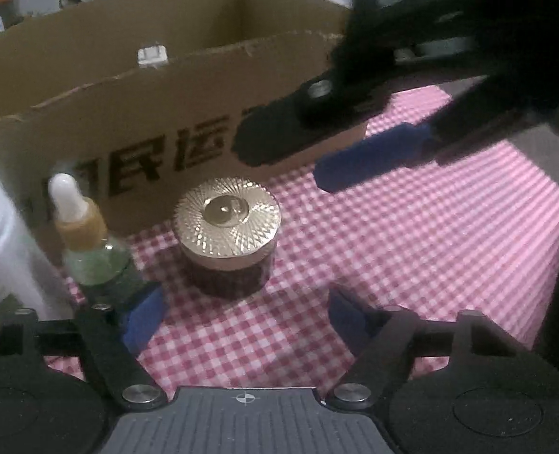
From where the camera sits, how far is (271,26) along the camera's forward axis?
32.5cm

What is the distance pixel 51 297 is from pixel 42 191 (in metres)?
0.055

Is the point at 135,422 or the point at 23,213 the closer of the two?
the point at 135,422

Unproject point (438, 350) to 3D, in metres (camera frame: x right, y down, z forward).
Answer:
(0.044, 0.034, 0.088)

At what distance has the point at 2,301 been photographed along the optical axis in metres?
0.115

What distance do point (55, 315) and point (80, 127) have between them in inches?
3.76

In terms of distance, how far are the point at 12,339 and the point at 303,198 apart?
0.203 metres

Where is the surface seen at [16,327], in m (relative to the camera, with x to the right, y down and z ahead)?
(-0.071, 0.029, 0.076)

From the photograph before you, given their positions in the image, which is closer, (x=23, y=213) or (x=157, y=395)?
(x=157, y=395)

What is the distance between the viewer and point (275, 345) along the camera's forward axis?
0.180 m

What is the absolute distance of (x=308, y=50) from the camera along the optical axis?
19.2 cm

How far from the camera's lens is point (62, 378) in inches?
2.33

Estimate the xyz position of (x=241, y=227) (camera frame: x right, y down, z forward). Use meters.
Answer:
(-0.019, 0.000, 0.178)

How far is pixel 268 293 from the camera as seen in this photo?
20.0 centimetres

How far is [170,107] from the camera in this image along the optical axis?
169mm

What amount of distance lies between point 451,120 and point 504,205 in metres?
0.180

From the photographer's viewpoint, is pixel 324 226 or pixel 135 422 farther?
pixel 324 226

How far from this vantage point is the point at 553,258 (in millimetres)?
226

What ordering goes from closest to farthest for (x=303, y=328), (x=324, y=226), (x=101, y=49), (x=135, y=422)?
(x=135, y=422)
(x=303, y=328)
(x=324, y=226)
(x=101, y=49)

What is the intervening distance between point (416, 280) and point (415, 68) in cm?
15.8

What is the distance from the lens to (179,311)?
0.188m

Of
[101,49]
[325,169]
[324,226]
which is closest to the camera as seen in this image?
[325,169]

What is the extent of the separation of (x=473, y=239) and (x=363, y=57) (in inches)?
8.01
